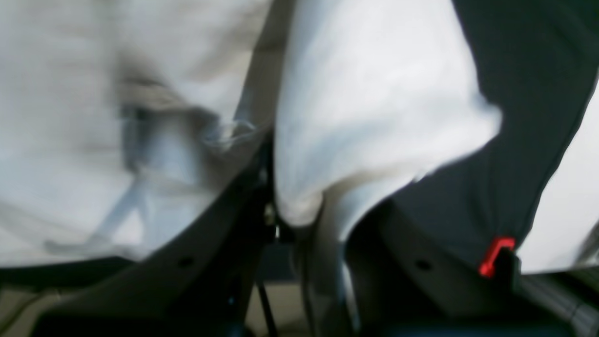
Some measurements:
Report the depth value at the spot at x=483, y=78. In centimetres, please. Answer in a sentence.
The camera sees the spot at x=483, y=78 at a depth of 21.6 cm.
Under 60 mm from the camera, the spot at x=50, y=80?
No.
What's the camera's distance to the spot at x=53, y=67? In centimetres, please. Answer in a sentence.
The camera is separated from the spot at x=53, y=67 by 12.4 cm.
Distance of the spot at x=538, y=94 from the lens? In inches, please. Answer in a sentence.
The spot at x=538, y=94 is at a depth of 9.7 in.
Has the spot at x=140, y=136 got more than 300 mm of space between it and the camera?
No.
